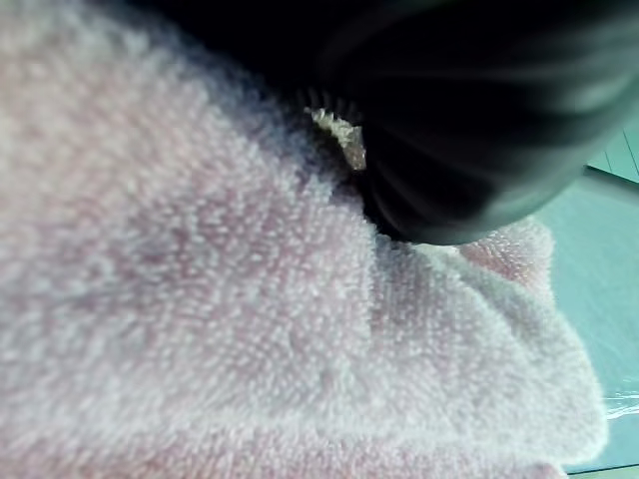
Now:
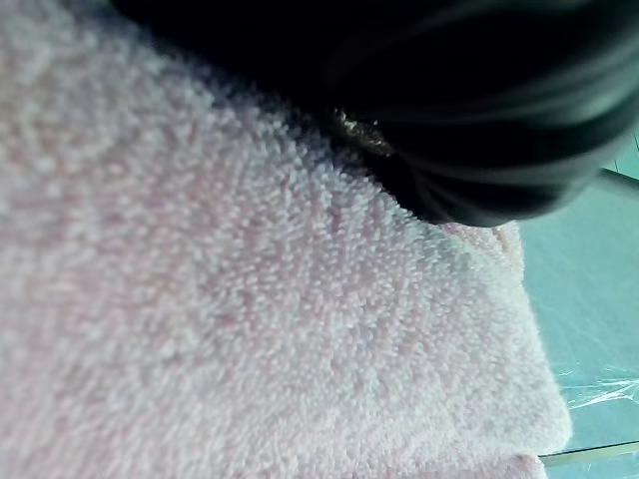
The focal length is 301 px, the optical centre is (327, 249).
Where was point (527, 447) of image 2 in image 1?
[550, 456]
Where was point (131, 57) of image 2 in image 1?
out of view
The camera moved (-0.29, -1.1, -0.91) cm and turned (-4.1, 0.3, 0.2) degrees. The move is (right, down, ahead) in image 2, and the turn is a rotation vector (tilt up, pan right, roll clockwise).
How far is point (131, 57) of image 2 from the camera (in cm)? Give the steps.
In image 1: out of view, so can't triangulate
Estimated depth: about 5.5 cm
